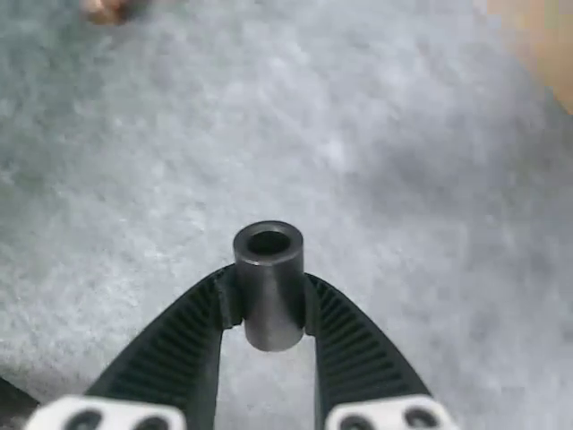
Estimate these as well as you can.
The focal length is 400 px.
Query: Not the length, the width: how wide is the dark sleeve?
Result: 0.019m
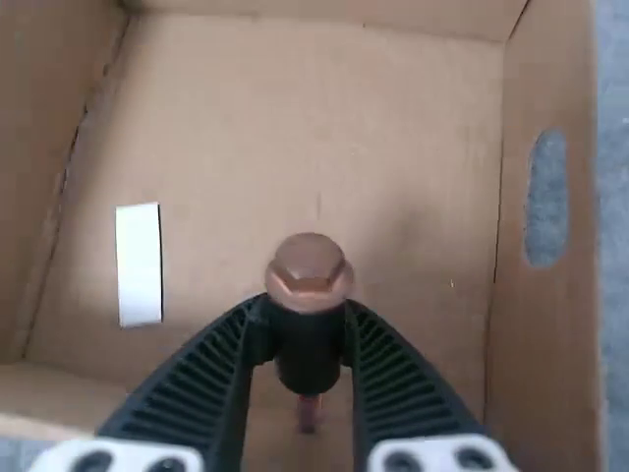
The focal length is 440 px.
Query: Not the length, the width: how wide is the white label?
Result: 0.019m
